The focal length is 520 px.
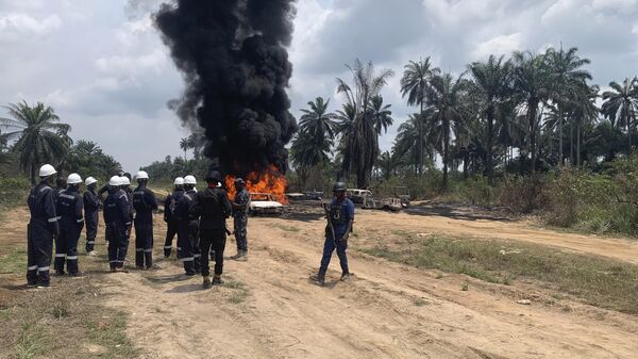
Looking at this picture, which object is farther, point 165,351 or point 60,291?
point 60,291

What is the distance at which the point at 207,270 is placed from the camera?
25.8 feet

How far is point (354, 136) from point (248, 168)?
12.2 metres

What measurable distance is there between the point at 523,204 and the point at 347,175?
1870cm

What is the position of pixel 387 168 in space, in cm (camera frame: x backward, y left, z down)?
(-6856, -907, -141)

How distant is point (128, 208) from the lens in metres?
9.20

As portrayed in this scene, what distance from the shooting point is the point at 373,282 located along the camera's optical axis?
8.52 m

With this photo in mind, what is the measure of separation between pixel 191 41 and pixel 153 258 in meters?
22.0

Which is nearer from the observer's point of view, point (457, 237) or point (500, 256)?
point (500, 256)

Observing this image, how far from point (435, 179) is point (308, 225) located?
92.2ft

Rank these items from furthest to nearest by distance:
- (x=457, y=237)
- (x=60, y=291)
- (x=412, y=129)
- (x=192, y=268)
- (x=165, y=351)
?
(x=412, y=129) → (x=457, y=237) → (x=192, y=268) → (x=60, y=291) → (x=165, y=351)

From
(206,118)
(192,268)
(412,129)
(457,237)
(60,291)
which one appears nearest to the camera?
(60,291)

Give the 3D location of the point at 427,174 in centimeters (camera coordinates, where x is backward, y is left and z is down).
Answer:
(-4738, -996, -49)

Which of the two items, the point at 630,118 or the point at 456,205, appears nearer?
the point at 456,205

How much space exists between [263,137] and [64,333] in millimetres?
24554

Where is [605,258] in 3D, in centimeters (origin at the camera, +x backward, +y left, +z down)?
(-1071, -592, 162)

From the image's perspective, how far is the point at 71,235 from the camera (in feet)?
28.7

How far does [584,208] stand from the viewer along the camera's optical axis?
19.6 meters

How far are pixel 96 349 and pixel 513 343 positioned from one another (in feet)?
13.7

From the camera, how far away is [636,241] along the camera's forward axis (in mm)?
15062

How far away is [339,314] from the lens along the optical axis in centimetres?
652

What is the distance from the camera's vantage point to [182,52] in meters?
31.3

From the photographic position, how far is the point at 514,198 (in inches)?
1136
